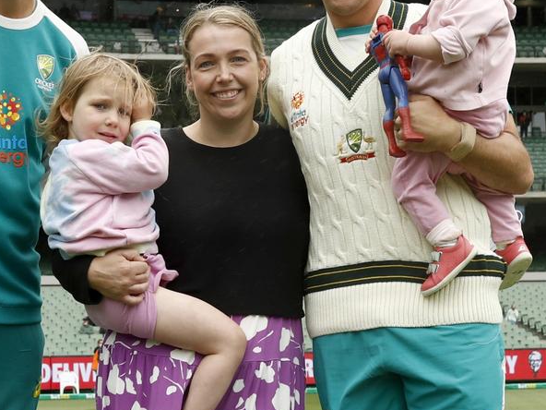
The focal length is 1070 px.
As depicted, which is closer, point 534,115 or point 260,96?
point 260,96

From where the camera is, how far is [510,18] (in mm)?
3871

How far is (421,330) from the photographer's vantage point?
3.83 m

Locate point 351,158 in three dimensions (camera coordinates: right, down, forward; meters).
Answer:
(0.29, -0.17, 3.91)

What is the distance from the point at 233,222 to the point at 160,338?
485 mm

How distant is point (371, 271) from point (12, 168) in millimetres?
1371

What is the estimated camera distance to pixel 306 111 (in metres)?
3.98

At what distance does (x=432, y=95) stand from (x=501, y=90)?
28 cm

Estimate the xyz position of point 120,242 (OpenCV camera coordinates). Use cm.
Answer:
(-52, 13, 361)

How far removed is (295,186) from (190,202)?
42 centimetres

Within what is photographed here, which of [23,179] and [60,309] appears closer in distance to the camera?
[23,179]

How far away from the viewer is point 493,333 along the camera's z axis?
394cm

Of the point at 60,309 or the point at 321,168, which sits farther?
the point at 60,309

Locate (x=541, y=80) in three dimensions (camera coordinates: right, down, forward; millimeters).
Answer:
(10355, -4791, 41822)

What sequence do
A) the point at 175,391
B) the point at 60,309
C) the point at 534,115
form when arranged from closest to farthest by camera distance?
the point at 175,391 → the point at 60,309 → the point at 534,115

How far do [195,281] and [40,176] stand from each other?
795 millimetres

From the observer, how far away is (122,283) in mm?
3561

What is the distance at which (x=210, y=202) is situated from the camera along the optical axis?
3793 mm

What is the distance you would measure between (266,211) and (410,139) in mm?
593

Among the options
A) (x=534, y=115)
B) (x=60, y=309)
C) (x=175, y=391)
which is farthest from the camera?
(x=534, y=115)

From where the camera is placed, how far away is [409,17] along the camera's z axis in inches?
160

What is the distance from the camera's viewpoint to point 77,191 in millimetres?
3631

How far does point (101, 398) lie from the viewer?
3789 millimetres
